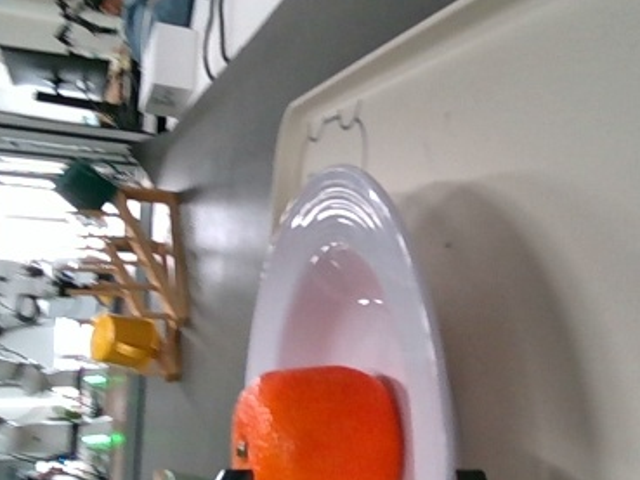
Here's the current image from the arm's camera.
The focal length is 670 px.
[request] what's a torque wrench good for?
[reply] it lets you tighten a bolt to a specific torque so it isn't too loose or too tight.
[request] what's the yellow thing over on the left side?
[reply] it's a yellow mug hanging on a wooden rack.
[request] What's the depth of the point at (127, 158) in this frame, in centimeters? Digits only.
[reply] 141.3
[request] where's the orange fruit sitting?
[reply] in the white dish
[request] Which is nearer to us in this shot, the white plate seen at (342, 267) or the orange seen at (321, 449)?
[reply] orange
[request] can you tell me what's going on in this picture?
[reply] a sideways view of a grey table with a round orange fruit in a shiny white dish, a cream tray, a wooden rack holding mugs, and a cluttered bright room behind.
